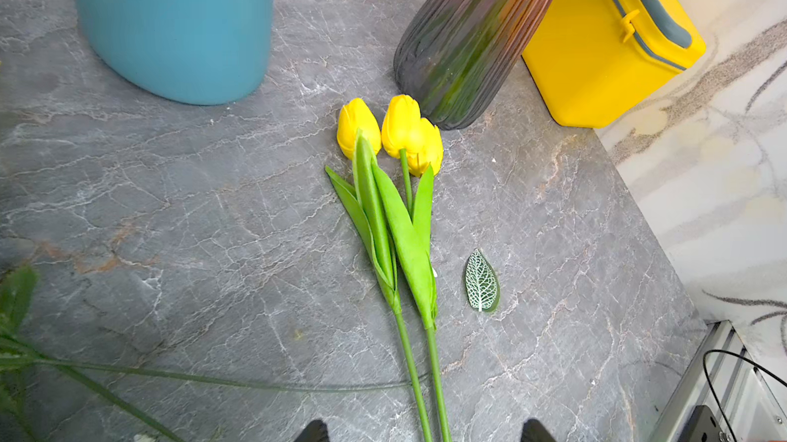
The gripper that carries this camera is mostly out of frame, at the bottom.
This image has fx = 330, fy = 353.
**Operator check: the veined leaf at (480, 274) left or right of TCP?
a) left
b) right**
b

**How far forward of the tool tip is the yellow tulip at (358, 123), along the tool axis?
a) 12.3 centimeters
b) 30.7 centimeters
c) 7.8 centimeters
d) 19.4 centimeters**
d

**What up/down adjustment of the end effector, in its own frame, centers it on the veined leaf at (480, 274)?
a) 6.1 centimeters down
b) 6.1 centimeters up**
a

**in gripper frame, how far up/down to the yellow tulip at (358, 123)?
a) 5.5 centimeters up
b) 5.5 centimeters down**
a

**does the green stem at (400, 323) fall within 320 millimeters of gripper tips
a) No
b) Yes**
b

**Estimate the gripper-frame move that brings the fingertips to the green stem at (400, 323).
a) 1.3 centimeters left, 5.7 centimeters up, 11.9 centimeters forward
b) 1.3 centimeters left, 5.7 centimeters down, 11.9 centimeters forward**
b

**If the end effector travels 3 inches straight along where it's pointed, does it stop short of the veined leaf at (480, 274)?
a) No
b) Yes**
b

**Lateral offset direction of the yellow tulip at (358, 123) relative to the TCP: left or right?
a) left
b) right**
a

